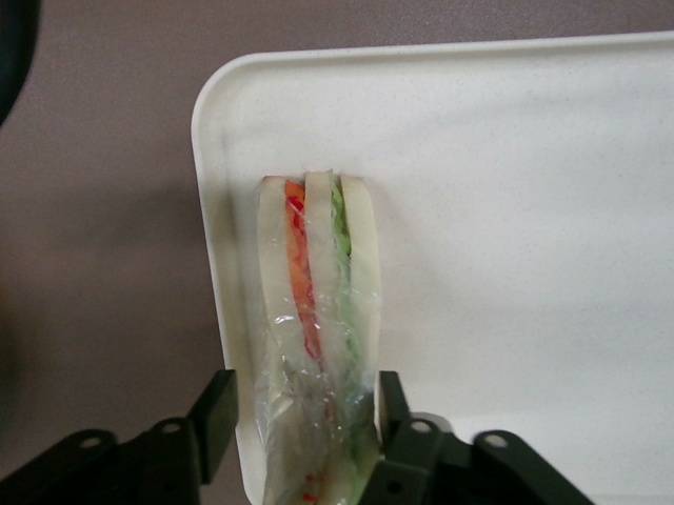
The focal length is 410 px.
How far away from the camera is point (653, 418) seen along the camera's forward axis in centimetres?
22.7

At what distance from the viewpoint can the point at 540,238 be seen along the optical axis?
0.655 ft

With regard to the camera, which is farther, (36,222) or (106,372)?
(106,372)

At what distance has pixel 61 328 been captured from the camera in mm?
233

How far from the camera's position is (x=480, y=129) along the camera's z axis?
18.6 centimetres

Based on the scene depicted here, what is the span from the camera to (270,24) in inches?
7.05

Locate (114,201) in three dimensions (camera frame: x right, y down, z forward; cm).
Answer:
(-11.5, -2.9, 20.8)

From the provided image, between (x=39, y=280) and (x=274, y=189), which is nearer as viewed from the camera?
(x=274, y=189)

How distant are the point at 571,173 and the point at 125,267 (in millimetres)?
230

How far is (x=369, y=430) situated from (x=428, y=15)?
0.559 feet

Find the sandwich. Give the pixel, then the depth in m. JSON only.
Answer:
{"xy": [316, 347], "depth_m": 0.152}

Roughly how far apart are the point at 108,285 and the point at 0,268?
0.06 metres

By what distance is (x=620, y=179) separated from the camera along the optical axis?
19.0 centimetres

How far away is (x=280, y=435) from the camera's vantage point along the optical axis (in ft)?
0.48

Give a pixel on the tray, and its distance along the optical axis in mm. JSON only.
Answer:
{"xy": [506, 210], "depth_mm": 197}

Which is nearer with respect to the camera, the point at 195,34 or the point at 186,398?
the point at 195,34

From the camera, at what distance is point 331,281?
0.16 meters

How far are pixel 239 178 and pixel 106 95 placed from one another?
0.07 metres

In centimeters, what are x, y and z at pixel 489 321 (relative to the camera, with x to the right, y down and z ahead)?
(7.9, 3.3, 21.4)
